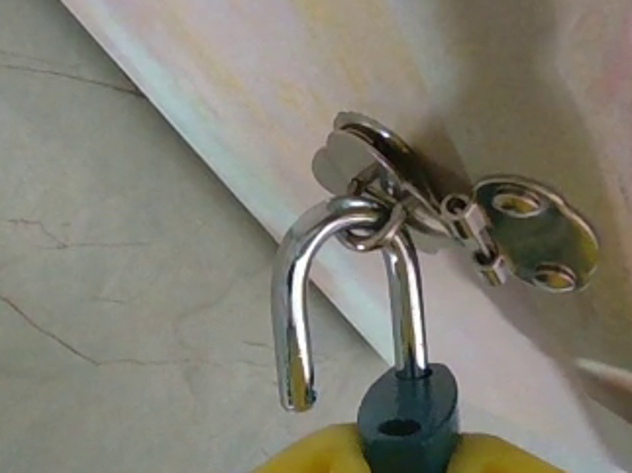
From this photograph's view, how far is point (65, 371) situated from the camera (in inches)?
5.74

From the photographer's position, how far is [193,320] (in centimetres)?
16.4

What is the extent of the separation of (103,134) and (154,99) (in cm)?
1.0

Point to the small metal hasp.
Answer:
[523,230]

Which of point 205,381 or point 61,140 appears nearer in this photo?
point 61,140

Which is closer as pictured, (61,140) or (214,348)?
(61,140)

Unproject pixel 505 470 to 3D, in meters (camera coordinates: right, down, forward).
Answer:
(0.020, 0.024, 0.080)

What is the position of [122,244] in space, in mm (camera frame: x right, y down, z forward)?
(-35, 1, 146)

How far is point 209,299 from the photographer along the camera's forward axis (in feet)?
0.54

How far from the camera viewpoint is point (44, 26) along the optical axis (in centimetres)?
12.3

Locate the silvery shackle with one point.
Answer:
(293, 324)

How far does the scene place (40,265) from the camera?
0.14m

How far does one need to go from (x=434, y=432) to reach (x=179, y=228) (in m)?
0.08

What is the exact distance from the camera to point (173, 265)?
15.6cm

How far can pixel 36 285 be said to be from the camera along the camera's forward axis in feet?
0.45

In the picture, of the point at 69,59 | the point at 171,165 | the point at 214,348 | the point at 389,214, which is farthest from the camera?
the point at 214,348

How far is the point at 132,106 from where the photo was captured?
138 mm

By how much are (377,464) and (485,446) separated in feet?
0.04

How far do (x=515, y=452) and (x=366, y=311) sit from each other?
88 millimetres
